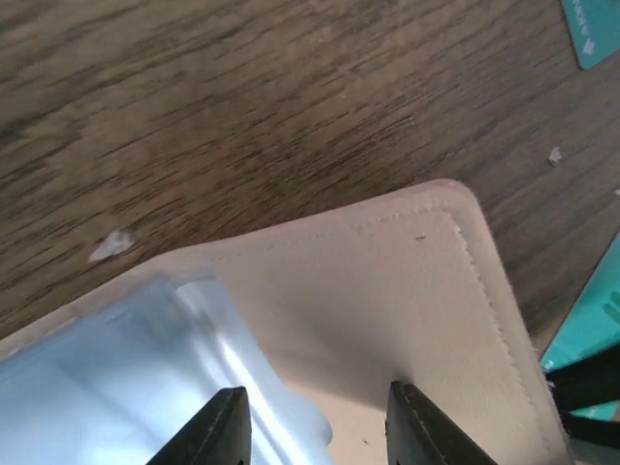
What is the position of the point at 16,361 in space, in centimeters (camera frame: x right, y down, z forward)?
(-7.1, 3.1, 10.6)

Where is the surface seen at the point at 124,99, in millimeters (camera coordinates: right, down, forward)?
(-43, -31, 106)

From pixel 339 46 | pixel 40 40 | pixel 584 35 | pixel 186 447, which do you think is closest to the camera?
pixel 186 447

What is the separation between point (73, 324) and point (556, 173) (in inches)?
6.12

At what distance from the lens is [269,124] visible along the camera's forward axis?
0.118 m

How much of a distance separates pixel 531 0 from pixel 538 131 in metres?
0.040

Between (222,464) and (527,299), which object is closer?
(222,464)

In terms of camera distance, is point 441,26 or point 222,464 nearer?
point 222,464

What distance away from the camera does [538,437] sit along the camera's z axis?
0.092 m

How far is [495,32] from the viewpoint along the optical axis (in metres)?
0.135

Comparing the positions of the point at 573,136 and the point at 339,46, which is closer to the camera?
the point at 339,46

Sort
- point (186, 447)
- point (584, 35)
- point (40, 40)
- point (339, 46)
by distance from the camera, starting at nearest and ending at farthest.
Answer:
1. point (186, 447)
2. point (40, 40)
3. point (339, 46)
4. point (584, 35)

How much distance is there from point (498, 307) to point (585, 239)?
105 millimetres

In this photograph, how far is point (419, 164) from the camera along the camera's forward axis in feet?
0.440

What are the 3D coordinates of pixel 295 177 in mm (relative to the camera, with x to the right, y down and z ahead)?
(-4, -15, 122)

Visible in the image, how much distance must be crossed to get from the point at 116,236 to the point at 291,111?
0.055 meters

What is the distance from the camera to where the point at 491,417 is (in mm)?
92

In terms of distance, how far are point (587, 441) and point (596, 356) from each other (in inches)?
1.11

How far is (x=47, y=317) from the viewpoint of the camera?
0.107 metres

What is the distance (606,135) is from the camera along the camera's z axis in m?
0.157

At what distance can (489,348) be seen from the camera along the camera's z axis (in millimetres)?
85

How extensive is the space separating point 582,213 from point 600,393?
6.9cm

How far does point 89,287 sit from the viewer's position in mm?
110
